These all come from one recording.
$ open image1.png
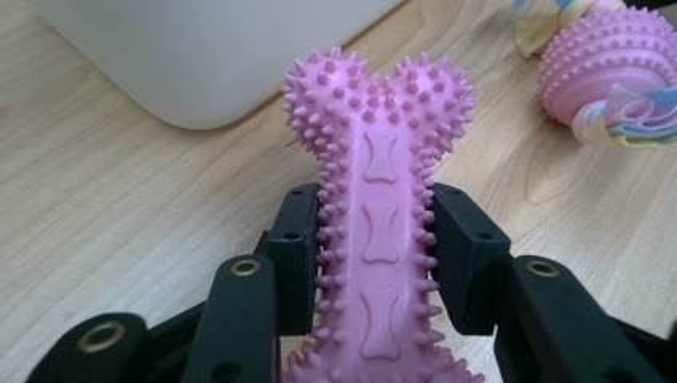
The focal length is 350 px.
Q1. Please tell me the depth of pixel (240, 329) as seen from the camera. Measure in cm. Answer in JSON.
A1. {"value_cm": 5.3}

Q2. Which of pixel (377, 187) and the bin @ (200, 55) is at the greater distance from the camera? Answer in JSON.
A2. {"value": "bin @ (200, 55)"}

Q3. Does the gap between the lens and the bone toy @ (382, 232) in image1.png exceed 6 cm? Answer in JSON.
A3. {"value": true}

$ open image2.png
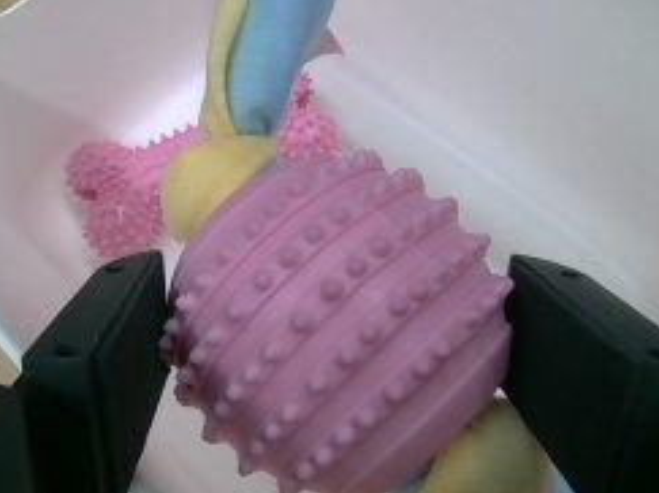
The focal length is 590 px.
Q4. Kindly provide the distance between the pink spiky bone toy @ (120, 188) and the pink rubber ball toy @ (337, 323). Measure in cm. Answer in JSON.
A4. {"value_cm": 18.9}

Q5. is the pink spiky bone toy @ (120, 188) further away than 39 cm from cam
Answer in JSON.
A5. {"value": false}

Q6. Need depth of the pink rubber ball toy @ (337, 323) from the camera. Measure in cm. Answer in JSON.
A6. {"value_cm": 7.9}

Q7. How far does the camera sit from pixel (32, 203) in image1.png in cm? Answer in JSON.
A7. {"value_cm": 15.3}

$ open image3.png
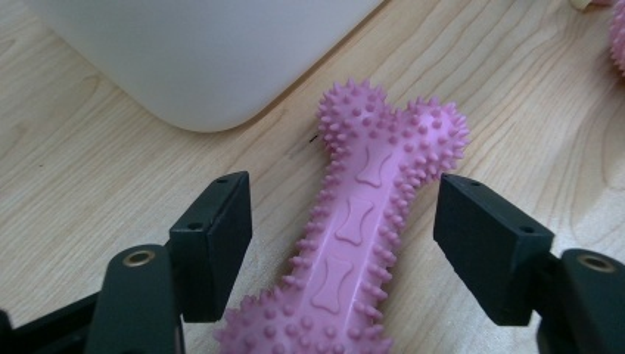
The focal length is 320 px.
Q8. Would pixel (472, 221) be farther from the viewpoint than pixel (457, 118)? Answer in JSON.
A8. {"value": false}

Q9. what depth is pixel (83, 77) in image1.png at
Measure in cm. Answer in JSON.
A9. {"value_cm": 18.6}

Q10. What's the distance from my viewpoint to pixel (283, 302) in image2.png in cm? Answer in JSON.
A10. {"value_cm": 8.1}

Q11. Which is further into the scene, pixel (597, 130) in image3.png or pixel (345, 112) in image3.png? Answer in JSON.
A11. {"value": "pixel (597, 130) in image3.png"}

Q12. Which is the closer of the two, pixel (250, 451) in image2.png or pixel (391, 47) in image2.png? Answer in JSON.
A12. {"value": "pixel (250, 451) in image2.png"}

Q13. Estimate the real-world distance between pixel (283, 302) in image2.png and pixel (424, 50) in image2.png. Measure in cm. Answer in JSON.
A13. {"value_cm": 19.8}

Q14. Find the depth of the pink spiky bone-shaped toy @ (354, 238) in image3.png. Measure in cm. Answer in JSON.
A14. {"value_cm": 8.7}

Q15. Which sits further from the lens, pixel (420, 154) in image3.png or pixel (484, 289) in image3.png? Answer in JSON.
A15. {"value": "pixel (420, 154) in image3.png"}

